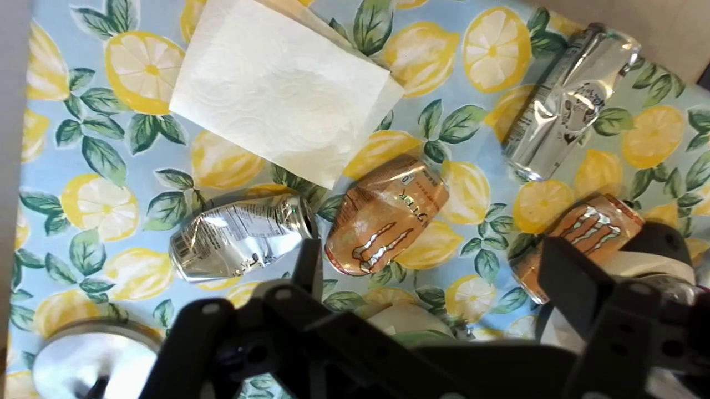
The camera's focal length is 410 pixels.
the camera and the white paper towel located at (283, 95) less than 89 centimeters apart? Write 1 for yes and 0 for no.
1
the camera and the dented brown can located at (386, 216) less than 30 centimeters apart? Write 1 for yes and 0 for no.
0
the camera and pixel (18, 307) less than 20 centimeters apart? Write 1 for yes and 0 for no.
0
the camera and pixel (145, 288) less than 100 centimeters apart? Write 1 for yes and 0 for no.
1
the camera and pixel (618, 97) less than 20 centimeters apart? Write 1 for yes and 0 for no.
0
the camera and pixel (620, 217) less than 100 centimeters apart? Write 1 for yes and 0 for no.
1
